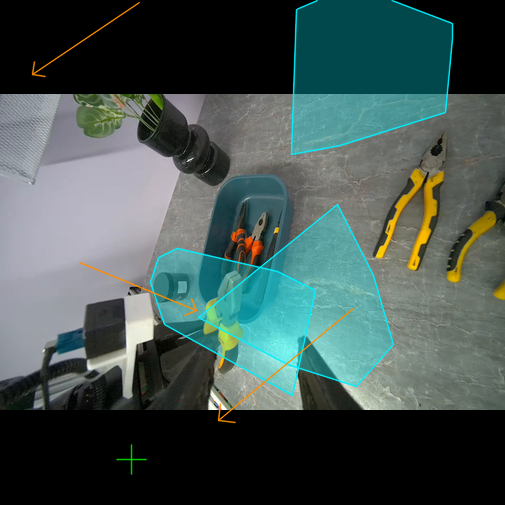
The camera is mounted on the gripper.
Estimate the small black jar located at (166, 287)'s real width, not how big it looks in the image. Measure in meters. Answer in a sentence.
Width-wise, the small black jar located at (166, 287) comes in at 0.086m.

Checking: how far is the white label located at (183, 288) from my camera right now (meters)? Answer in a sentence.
The distance from the camera to the white label located at (183, 288) comes out to 0.454m.

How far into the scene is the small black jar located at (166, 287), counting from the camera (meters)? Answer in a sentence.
The range from the camera to the small black jar located at (166, 287) is 0.425m.

